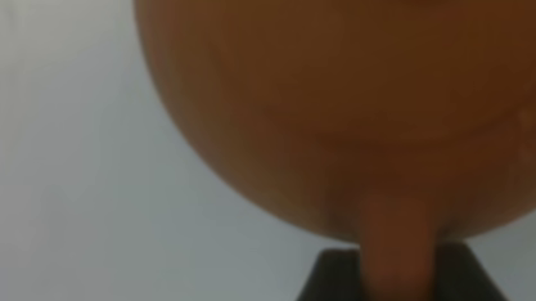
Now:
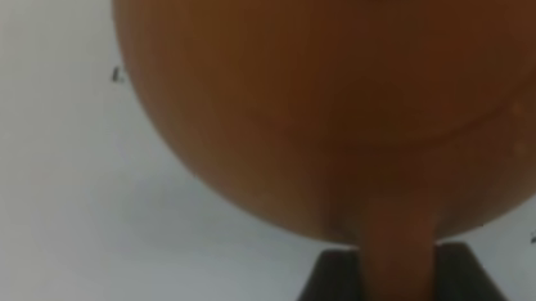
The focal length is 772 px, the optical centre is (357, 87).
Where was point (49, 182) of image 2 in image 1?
[175, 229]
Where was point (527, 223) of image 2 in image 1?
out of view
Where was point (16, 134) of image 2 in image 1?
[143, 187]
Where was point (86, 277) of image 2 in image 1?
out of view
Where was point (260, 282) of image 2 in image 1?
out of view
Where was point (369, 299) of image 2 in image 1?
on the gripper
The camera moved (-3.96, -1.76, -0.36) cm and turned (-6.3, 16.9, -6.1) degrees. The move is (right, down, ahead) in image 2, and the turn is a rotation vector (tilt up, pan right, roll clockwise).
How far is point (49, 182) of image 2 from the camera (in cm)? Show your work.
Match in image 1: (175, 229)
Lens distortion: small
Corrected for the turn = (175, 229) rotated by (6.3, -16.9, 6.1) degrees = (-99, 119)
Parallax in x = -99 − 49 = -148 px
Pixels from centre = -99 − 357 = -456 px
Depth = (focal length × move right − pixels from centre × move ahead) / parallax = (772 × (-3.96) − (-456) × (-0.36)) / (-148) = (-3057.12 − 164.16) / (-148) = -3221.28 / (-148) = 21.8 cm
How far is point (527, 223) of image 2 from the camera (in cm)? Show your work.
Match in image 1: out of view, so can't triangulate
Estimated depth ≈ 26.0 cm
